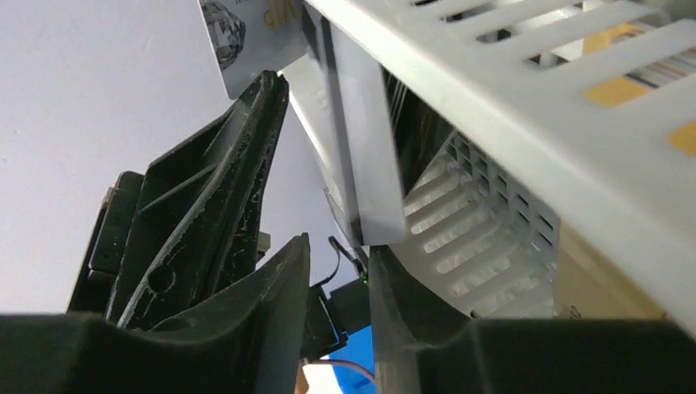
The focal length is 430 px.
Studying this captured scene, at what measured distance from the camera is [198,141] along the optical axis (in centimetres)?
17.7

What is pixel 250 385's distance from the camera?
0.065 m

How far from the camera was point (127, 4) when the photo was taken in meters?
0.625

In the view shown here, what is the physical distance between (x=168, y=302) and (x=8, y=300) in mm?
801

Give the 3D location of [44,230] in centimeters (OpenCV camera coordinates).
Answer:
(-50.3, 5.6, 71.0)

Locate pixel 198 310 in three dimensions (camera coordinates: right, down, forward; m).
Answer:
(-0.029, 0.022, 0.082)

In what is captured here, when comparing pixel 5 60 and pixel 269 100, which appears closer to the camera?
pixel 269 100

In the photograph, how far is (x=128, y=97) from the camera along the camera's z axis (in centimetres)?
67.1

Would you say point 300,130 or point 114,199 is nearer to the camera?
point 114,199

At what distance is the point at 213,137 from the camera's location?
0.573 feet

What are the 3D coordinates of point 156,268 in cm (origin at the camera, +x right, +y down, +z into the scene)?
(-6.5, 2.4, 14.5)

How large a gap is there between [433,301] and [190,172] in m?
0.134

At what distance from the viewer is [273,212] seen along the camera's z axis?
32.11 inches

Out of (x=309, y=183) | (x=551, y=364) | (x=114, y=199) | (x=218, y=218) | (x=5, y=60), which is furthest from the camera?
(x=309, y=183)

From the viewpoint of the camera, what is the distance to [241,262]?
0.522 ft

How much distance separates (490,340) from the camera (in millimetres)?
32

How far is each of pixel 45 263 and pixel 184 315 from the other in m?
0.815

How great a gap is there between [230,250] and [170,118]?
0.615 meters

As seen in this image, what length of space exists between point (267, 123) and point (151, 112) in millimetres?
617

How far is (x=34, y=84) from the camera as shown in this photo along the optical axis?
0.630 m

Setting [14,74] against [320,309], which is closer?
[320,309]

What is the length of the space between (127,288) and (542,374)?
16.1 centimetres

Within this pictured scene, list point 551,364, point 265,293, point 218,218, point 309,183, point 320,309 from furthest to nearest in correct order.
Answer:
1. point 309,183
2. point 320,309
3. point 218,218
4. point 265,293
5. point 551,364
